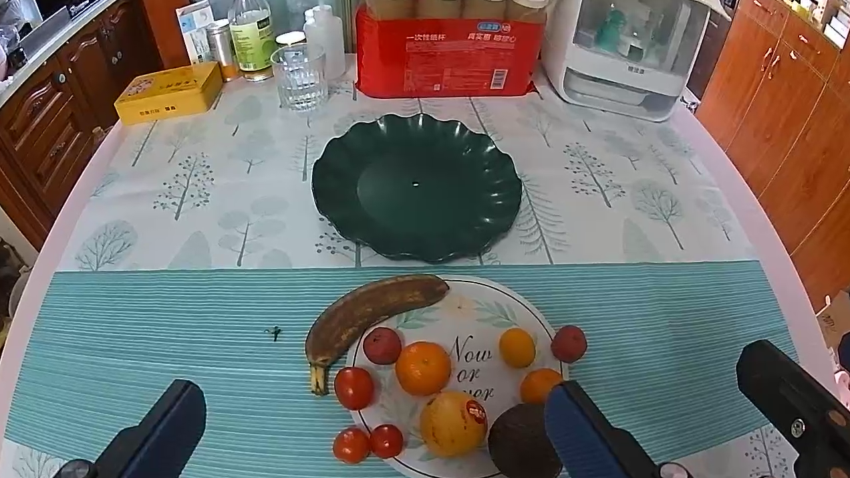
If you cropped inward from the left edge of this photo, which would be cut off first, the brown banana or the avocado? The brown banana.
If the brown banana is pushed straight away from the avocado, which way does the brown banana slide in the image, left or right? Left.
